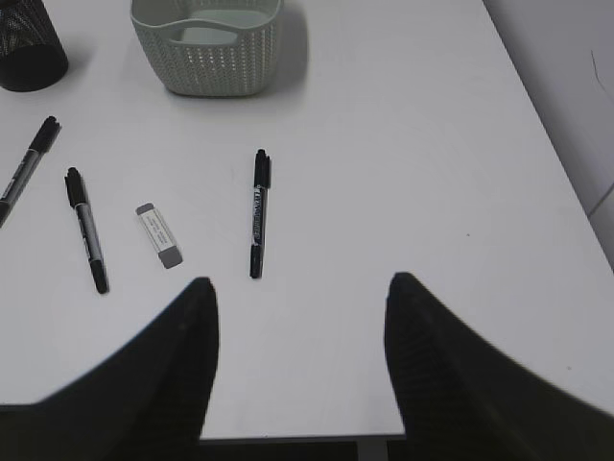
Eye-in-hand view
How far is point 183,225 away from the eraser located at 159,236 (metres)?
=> The Euclidean distance from point 183,225 to the eraser located at 159,236 measures 0.027 m.
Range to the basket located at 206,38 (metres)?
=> The depth at the basket located at 206,38 is 0.465 m.
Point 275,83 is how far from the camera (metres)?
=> Relative to the camera, point 275,83 sits at a depth of 0.532 m.
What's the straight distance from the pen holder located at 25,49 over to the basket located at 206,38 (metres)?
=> Between the pen holder located at 25,49 and the basket located at 206,38, the distance is 0.191 m.
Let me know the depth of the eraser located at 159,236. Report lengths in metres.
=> The eraser located at 159,236 is at a depth of 0.388 m.
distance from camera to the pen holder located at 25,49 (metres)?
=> Along the camera's viewing axis, the pen holder located at 25,49 is 0.486 m out.
